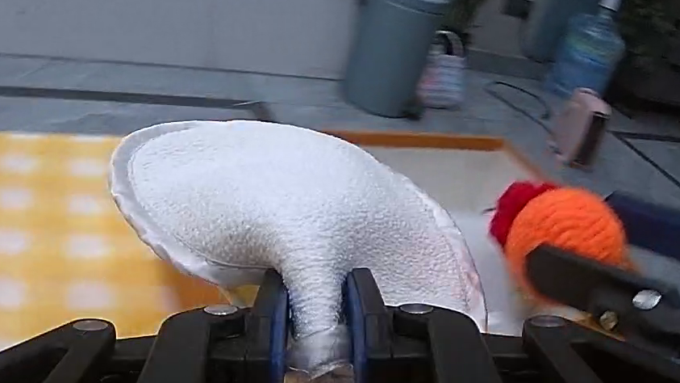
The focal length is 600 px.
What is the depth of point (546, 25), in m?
2.526
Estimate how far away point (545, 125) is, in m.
2.163
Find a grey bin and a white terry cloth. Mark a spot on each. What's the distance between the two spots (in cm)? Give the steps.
Grey bin: at (400, 18), depth ≈ 170.2 cm
White terry cloth: at (230, 200), depth ≈ 16.2 cm
Difference across the image ≈ 44.4 cm
Depth difference = 170.2 - 16.2 = 154.0 cm
Distance = √(difference across the image² + depth difference²) = √(44.4² + 154.0²) = 160.3 cm
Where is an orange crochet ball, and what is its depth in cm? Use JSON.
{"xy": [570, 219], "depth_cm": 18.8}
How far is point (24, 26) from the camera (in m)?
1.515
